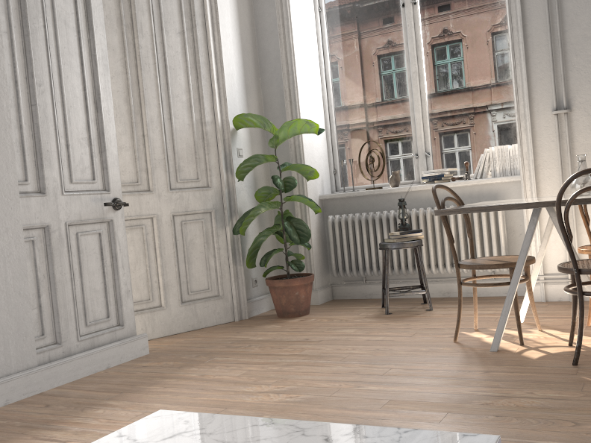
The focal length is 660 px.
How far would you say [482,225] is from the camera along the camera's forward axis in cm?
506

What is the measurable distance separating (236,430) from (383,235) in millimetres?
4114

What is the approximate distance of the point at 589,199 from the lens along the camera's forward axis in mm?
3050

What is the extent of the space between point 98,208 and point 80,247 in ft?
0.90

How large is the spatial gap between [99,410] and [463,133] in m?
3.69

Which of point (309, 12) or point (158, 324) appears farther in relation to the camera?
point (309, 12)

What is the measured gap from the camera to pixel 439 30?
5.54 meters

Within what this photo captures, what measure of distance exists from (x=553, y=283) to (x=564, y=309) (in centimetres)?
37

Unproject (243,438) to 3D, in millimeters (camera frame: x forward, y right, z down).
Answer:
(1402, -109, 459)

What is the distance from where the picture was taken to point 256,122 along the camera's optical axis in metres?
5.31

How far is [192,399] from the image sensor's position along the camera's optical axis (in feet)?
10.4

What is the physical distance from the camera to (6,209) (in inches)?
139

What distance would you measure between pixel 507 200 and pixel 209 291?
94.4 inches

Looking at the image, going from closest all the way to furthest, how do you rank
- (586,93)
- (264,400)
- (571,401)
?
(571,401) → (264,400) → (586,93)

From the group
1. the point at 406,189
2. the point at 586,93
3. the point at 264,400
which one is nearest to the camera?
the point at 264,400

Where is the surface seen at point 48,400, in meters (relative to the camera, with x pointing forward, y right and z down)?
(3.42, -1.25, 0.91)

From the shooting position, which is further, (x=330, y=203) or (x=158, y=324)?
(x=330, y=203)

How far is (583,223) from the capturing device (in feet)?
13.6

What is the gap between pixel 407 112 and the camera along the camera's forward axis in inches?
225

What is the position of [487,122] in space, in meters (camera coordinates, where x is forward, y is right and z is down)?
(5.40, 1.59, -0.82)

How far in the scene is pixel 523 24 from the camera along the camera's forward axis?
15.5 feet

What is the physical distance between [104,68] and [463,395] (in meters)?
2.96

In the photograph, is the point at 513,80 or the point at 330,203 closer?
the point at 513,80
